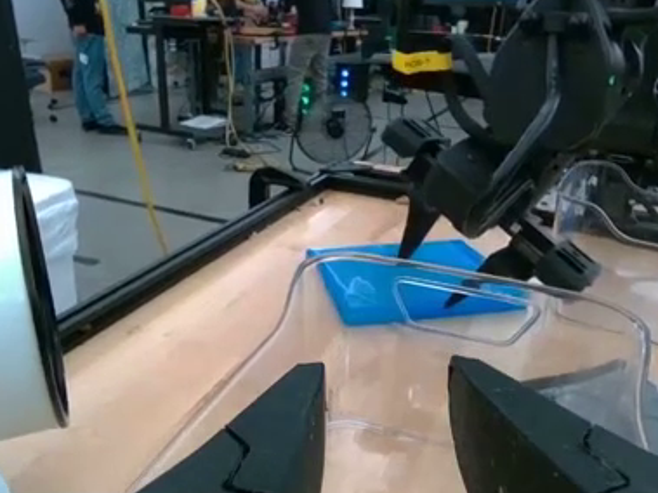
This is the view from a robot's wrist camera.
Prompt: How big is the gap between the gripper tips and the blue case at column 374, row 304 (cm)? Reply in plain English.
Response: From the fingertips, the distance to the blue case at column 374, row 304 comes to 35.5 cm.

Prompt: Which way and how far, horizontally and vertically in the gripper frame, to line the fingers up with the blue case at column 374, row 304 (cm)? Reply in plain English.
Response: The alignment correction needed for the blue case at column 374, row 304 in the tool frame is 2.4 cm right and 12.6 cm down.

